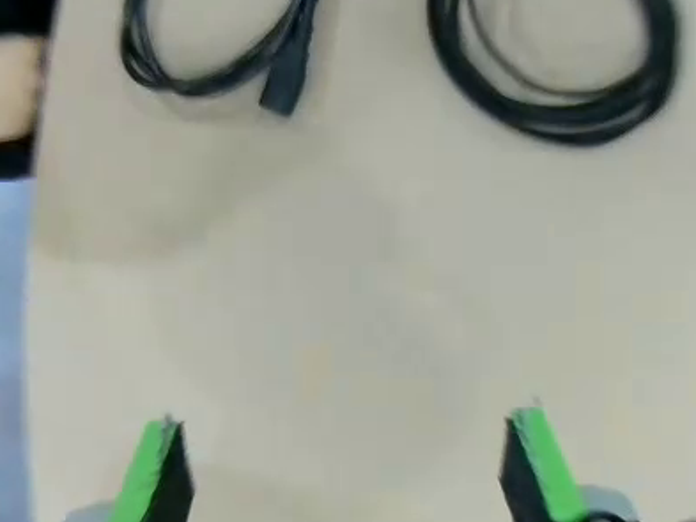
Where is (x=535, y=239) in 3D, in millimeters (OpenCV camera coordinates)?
(110, -13, 367)

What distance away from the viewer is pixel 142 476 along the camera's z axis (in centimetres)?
11.8

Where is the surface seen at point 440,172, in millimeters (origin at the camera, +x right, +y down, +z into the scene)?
(55, -53, 381)

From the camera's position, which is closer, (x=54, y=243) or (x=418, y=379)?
(x=418, y=379)

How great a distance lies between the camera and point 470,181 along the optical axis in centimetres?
37.6

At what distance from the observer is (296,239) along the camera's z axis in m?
0.410

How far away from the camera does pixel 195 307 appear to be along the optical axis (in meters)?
0.434

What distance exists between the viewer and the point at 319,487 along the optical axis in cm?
41.5

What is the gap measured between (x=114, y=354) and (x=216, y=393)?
0.298 ft

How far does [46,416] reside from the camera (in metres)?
0.484

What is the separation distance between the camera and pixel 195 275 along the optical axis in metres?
0.433

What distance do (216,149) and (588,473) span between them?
0.320 m

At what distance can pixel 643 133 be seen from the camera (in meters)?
0.345

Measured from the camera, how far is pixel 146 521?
0.351 ft

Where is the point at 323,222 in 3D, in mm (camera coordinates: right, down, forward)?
(-16, -25, 404)

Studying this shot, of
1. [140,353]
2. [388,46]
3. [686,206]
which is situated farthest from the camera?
[140,353]

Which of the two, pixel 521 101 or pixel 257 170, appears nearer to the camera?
pixel 521 101

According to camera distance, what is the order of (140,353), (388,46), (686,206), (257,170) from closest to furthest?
(686,206) → (388,46) → (257,170) → (140,353)

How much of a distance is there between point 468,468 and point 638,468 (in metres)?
0.108

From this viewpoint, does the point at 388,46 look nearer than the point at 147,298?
Yes

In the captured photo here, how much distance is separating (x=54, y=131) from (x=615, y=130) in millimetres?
405

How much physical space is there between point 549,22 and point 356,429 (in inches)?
11.12

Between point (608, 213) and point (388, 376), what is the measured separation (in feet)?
0.547
